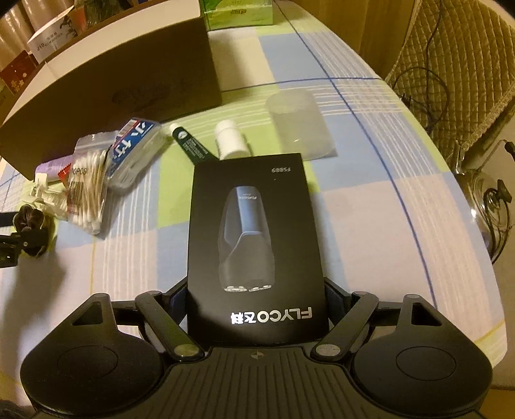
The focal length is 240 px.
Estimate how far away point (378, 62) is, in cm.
67.7
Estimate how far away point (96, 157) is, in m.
0.181
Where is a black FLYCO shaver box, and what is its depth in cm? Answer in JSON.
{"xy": [254, 245], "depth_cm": 12.2}
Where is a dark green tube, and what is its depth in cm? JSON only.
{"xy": [193, 148], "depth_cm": 22.5}
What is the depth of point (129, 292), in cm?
17.9
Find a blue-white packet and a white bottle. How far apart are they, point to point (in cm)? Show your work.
Blue-white packet: pixel (135, 151), depth ≈ 21.3 cm
White bottle: pixel (232, 142), depth ≈ 20.3 cm
Offset in the image plane ≈ 10.0 cm
Depth offset = 21.3 - 20.3 = 1.0 cm
Distance = √(offset in the image plane² + depth offset²) = √(10.0² + 1.0²) = 10.0 cm
